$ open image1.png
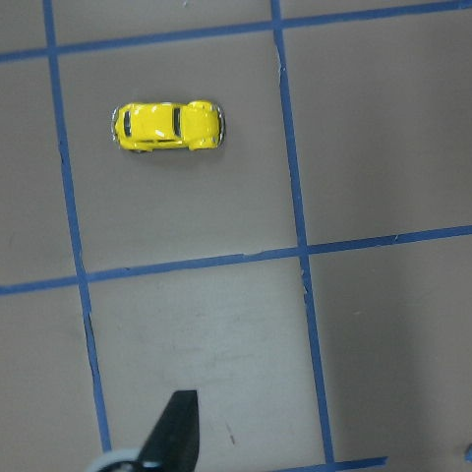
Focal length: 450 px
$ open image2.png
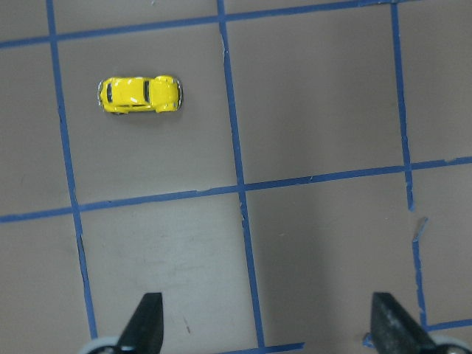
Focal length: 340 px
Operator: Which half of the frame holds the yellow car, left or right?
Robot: left
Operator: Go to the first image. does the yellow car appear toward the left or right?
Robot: left
